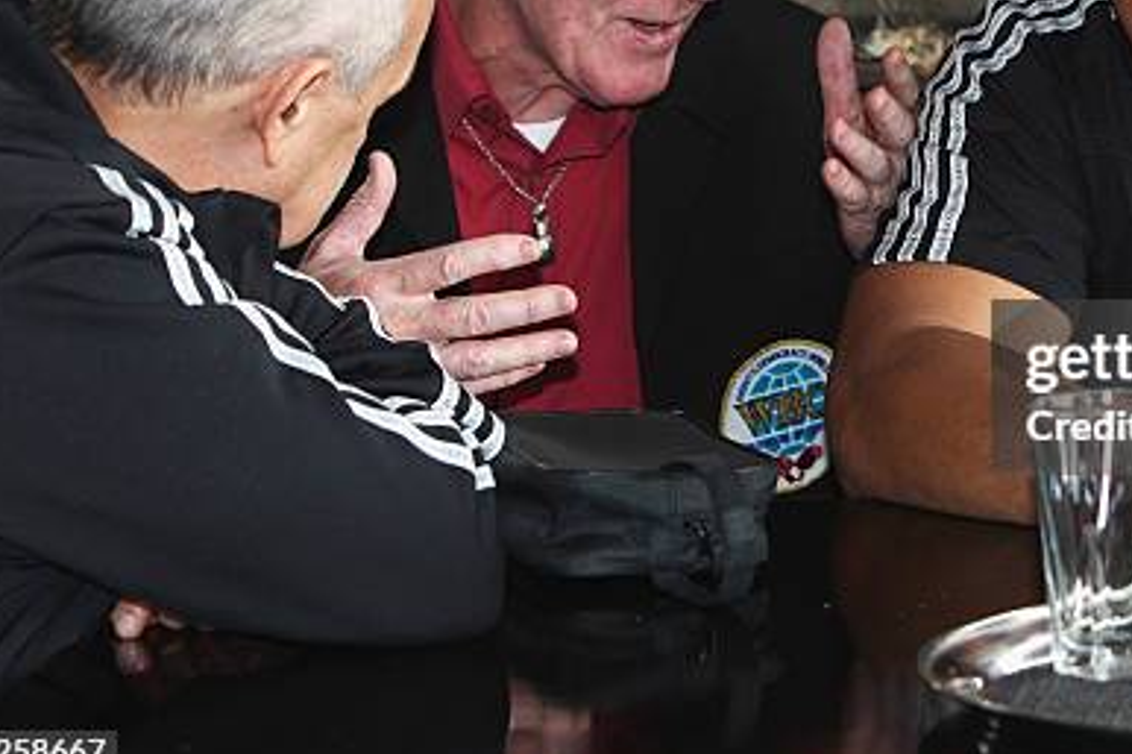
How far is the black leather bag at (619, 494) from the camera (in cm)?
180.3
